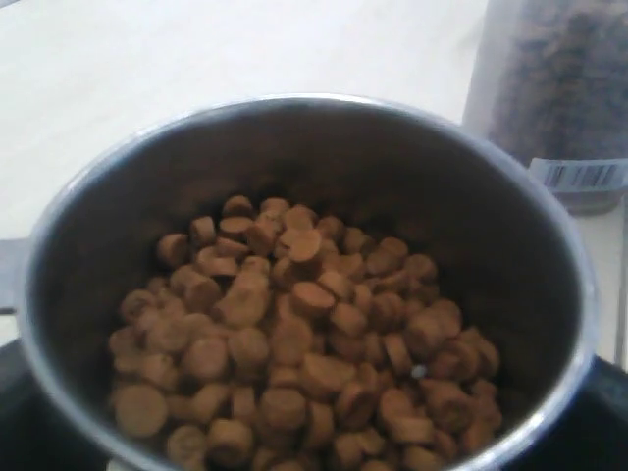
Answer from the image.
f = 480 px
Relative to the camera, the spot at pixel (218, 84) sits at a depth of 26.6 centimeters.
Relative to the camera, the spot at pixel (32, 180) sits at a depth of 20.8 centimeters.
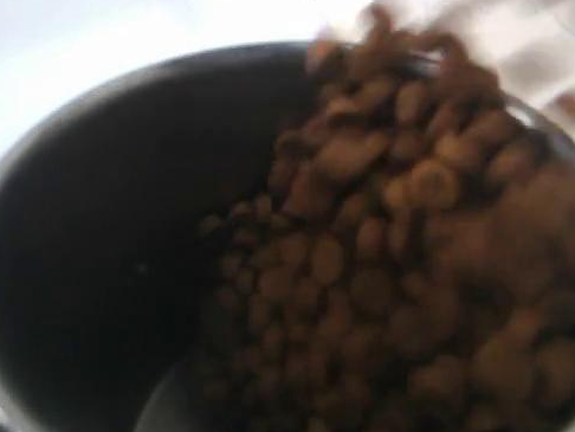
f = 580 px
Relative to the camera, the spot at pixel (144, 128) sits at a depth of 10.0 centimeters.
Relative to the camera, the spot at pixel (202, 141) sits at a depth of 10.8 centimeters.
